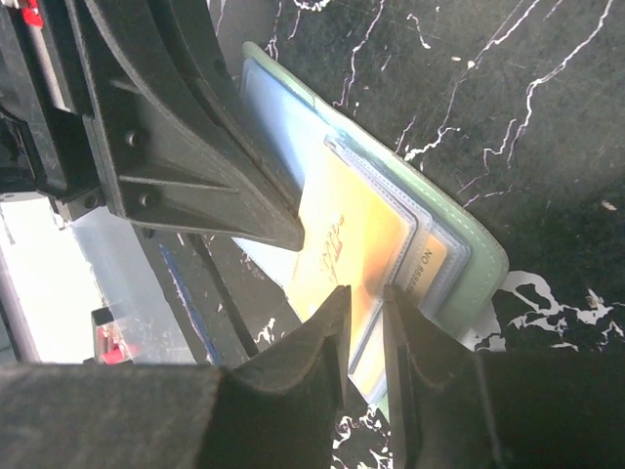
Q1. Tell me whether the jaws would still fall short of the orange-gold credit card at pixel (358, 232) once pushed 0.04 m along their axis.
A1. no

